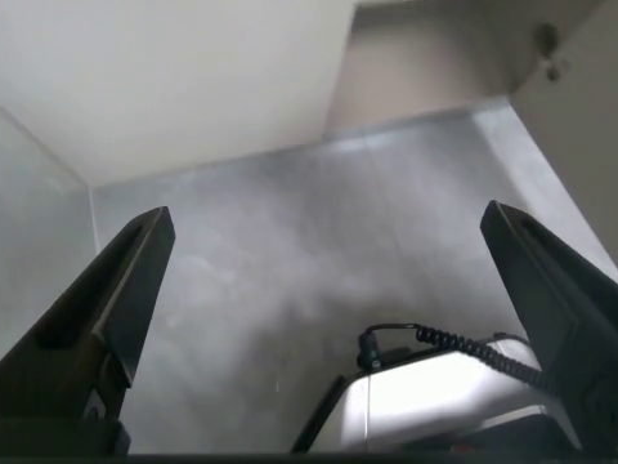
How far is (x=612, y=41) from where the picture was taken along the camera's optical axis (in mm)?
582

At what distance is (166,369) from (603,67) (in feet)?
2.697

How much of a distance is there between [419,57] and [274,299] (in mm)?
517

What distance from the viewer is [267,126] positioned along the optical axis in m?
0.660

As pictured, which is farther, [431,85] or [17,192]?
[431,85]

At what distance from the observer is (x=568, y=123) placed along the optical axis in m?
0.686

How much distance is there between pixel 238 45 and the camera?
46.5cm

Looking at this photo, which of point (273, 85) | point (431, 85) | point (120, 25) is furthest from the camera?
point (431, 85)

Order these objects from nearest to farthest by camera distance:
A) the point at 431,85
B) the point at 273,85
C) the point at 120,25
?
1. the point at 120,25
2. the point at 273,85
3. the point at 431,85

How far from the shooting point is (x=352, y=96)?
746 millimetres

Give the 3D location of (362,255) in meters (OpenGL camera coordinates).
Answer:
(0.102, -0.045, -0.801)

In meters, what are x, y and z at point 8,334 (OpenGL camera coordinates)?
(-0.329, -0.112, -0.445)

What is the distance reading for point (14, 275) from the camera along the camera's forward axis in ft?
1.568

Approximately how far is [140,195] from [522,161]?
776 mm

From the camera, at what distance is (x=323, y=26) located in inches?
18.73

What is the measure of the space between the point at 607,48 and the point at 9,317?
33.09 inches

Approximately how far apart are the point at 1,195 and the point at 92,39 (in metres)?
0.224

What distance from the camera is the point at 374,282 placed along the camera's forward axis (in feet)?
2.586

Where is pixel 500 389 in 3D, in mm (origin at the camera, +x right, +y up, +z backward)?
(230, -189, -503)

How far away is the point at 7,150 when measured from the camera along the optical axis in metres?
0.509

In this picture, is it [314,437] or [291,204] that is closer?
[314,437]

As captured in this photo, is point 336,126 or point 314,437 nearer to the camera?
point 314,437

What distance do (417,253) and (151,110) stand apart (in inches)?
21.09
